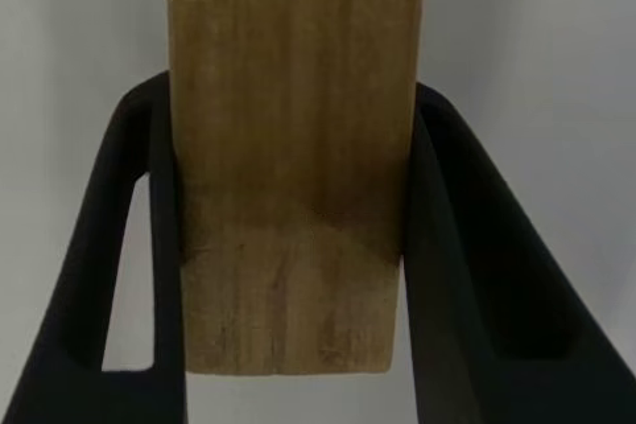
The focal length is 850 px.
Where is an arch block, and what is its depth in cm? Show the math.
Position in the image: (292, 87)
Endpoints: (173, 136), (411, 136)
Span in the image = 411 - 173 = 238 px
Actual span ≈ 2.8 cm
Distance from the camera = focal length * actual span / span in the image = 850 * 2.8 / 238 = 10.0 cm
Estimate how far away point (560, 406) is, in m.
0.070
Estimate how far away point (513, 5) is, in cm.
13.5
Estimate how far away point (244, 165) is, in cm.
10.2
